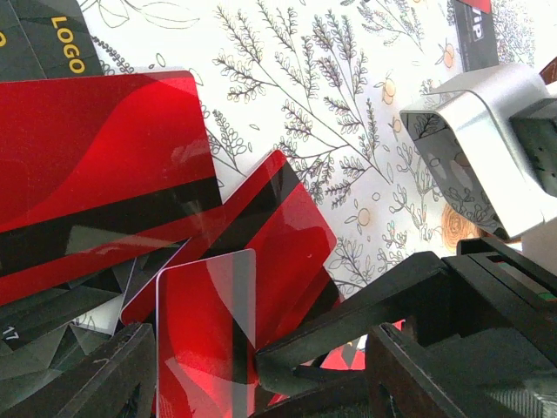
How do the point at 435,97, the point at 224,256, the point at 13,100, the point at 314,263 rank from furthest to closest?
the point at 314,263, the point at 224,256, the point at 435,97, the point at 13,100

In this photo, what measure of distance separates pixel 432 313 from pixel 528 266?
3.5cm

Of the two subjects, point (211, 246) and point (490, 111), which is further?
point (211, 246)

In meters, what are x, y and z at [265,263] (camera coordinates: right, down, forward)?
(-0.005, 0.021, 0.147)

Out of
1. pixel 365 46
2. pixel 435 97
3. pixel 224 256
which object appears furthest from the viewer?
pixel 365 46

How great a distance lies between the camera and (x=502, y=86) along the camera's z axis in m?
0.093

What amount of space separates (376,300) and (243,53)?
0.338 feet

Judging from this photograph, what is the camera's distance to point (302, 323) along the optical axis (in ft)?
0.531

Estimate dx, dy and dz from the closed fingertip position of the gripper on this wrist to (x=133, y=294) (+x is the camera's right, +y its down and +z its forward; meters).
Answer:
(-0.041, -0.007, 0.020)

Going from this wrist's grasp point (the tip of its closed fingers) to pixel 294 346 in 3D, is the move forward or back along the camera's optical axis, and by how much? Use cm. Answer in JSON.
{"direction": "forward", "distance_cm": 4.5}

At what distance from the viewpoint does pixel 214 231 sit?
133mm

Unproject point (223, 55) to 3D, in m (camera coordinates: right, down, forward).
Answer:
(-0.020, -0.055, 0.135)

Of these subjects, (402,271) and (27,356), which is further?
(402,271)

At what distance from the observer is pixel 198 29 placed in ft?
0.420

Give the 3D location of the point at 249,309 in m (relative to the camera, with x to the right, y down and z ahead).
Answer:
(-0.011, 0.038, 0.143)

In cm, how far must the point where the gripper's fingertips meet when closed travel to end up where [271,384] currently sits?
6.0

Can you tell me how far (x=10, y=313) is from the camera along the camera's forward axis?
0.093 meters

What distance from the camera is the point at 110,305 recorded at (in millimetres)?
111

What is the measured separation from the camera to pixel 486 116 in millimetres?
94

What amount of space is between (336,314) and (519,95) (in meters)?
0.089

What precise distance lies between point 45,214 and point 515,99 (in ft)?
0.402

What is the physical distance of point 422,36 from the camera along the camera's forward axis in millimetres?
218

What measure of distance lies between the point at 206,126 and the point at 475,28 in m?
0.222

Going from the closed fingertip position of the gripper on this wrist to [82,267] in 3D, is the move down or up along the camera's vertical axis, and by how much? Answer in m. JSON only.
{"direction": "up", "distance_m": 0.017}

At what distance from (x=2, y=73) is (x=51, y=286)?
0.057 meters

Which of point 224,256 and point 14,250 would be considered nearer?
point 14,250

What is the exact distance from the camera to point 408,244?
0.217 metres
